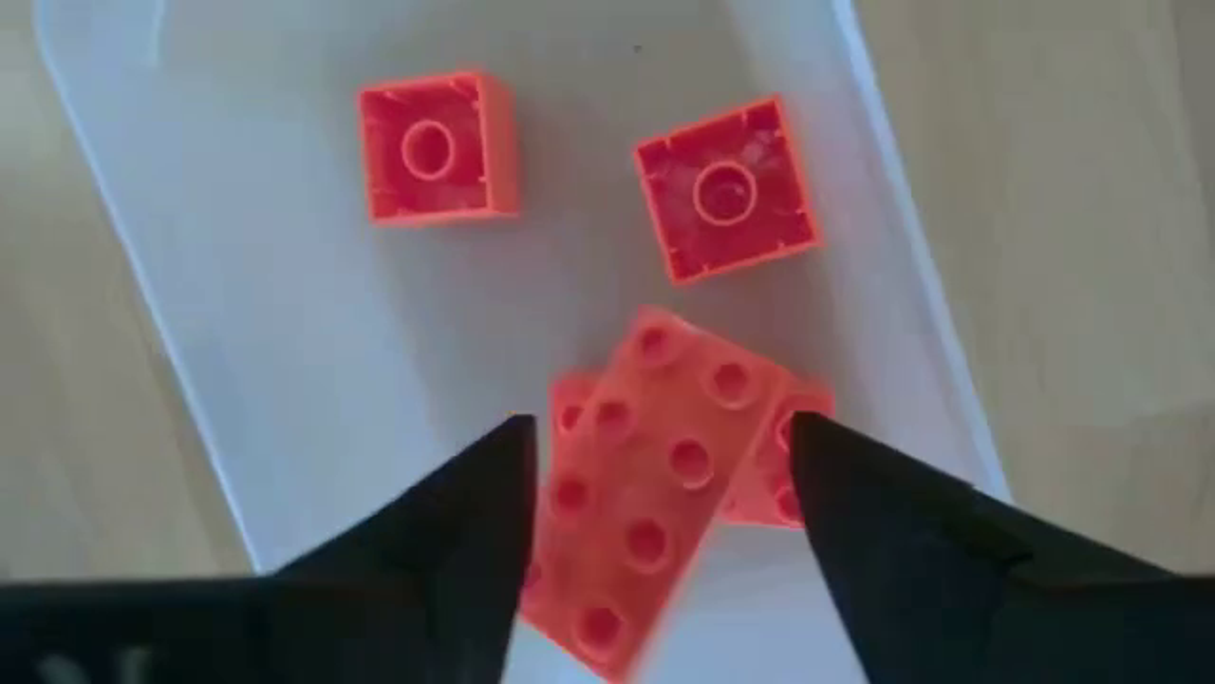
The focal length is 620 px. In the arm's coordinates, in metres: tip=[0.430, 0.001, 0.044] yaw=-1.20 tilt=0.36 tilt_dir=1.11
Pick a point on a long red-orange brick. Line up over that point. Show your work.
Long red-orange brick: at (654, 483)
Going straight down, the gripper lands at: (678, 431)
Offset right in the image ≈ -0.004 m
Offset up in the image ≈ -0.010 m
Image right, in the arm's axes = (cos(yaw), sin(yaw)) = (cos(-1.20), sin(-1.20)) = (0.362, -0.932)
Image up, in the arm's axes = (-sin(yaw), cos(yaw)) = (0.932, 0.362)
Move = offset right × image right + offset up × image up = -0.004 × (0.362, -0.932) + (-0.010) × (0.932, 0.362) = (-0.011, 0.000) m
Target = tip + move = (0.430, 0.001) + (-0.011, 0.000) = (0.419, 0.001) m
Distance to move = √((-0.011)² + 0.000²) = 0.011 m
Lined up before the move (within 0.02 m)? 0.011 < 0.02, so yes
